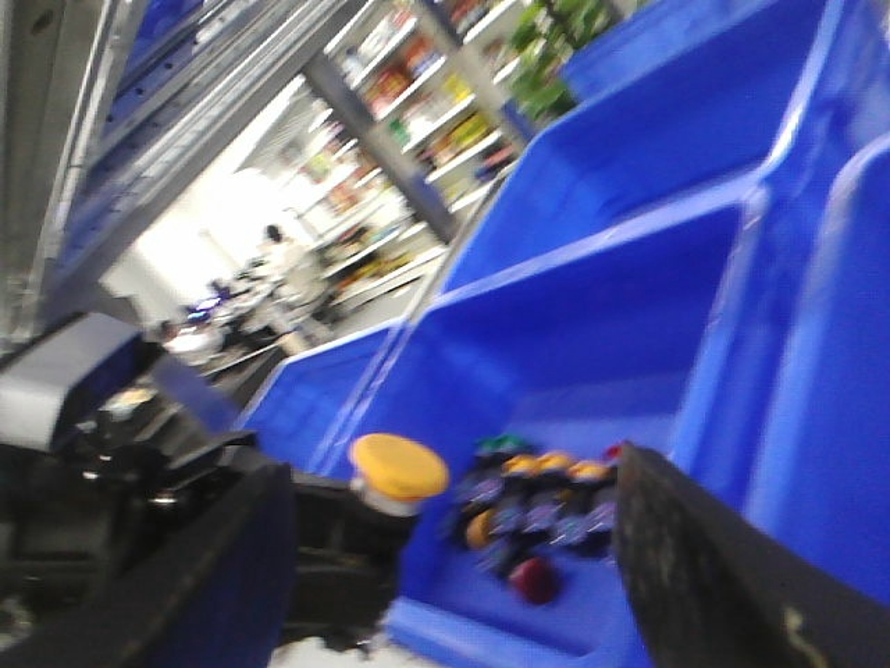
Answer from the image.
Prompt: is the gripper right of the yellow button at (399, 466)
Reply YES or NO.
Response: YES.

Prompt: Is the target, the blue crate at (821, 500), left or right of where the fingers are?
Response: For the blue crate at (821, 500), it's right.

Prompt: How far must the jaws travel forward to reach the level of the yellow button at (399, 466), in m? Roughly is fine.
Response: It's 0.12 m.

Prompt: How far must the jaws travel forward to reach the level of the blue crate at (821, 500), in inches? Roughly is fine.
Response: 6 in ahead.

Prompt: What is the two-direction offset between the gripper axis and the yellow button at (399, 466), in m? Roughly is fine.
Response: Shift 0.02 m to the left and 0.07 m down.

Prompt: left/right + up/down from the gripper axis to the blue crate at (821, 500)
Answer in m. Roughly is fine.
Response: In the gripper's frame, pointing the fingers straight at the blue crate at (821, 500) calls for a shift of 0.16 m to the right and 0.10 m down.

